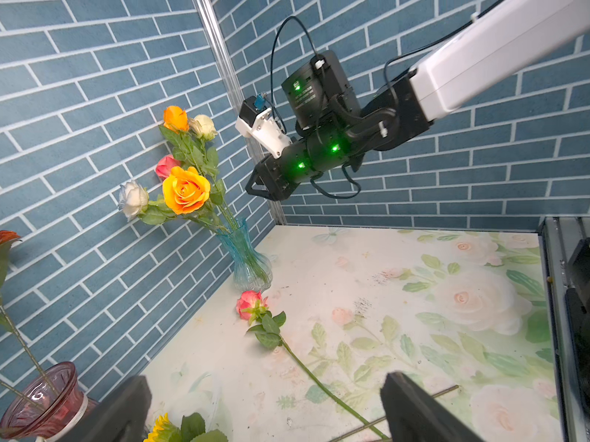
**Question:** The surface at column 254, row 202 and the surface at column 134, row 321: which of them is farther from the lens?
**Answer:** The surface at column 254, row 202 is the more distant one.

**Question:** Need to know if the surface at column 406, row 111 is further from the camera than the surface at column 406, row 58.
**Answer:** nope

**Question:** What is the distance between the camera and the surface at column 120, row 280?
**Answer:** The camera is 53 centimetres from the surface at column 120, row 280.

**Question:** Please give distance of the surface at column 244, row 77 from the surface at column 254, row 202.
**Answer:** 37 centimetres or so.

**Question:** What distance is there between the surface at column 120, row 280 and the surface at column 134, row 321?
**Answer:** Around 11 centimetres.

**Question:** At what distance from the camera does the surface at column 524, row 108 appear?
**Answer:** Approximately 55 centimetres.

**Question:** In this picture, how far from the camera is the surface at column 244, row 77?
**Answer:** The surface at column 244, row 77 sits about 79 centimetres away.

